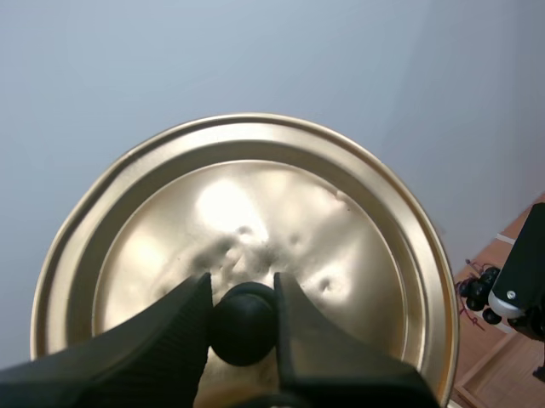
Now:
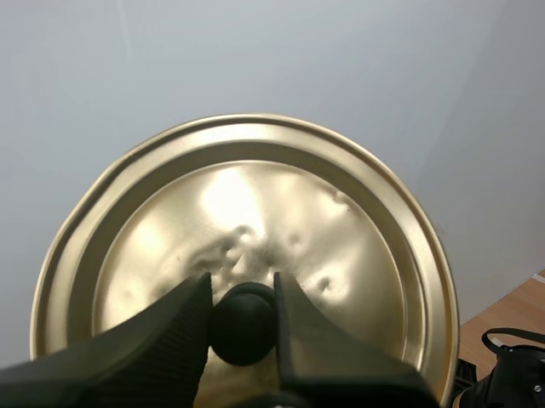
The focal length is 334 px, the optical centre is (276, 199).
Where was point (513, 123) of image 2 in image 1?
[460, 76]
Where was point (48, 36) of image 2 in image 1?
out of view
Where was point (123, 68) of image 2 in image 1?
out of view
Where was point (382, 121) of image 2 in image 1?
[327, 82]
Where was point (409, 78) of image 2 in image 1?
[351, 31]
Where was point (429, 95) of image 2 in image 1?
[375, 50]
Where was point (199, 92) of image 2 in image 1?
[100, 62]
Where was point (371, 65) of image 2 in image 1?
[308, 17]
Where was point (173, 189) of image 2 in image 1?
moved
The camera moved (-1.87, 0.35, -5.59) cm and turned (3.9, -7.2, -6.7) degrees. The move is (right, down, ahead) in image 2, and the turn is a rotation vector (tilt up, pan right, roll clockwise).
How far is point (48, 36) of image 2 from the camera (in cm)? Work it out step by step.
Match in image 1: out of view, so can't triangulate
Depth ≈ 33.1 cm
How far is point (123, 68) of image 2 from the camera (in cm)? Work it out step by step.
Match in image 1: out of view, so can't triangulate
Depth ≈ 35.8 cm
